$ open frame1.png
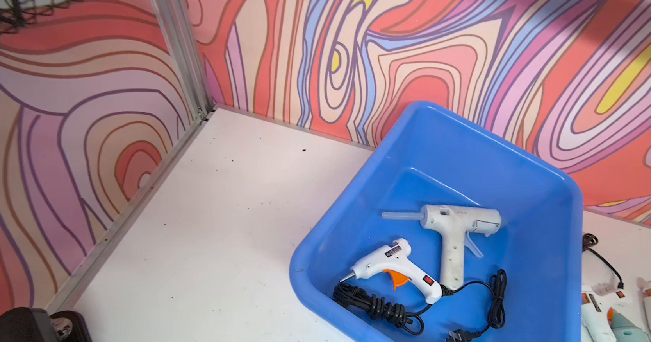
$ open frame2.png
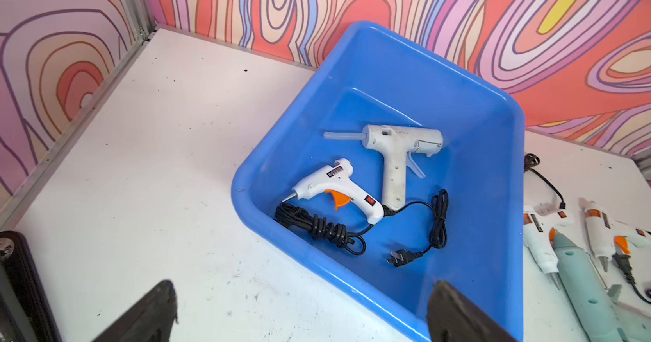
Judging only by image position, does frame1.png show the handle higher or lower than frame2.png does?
lower
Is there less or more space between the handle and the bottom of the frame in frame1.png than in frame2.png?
less
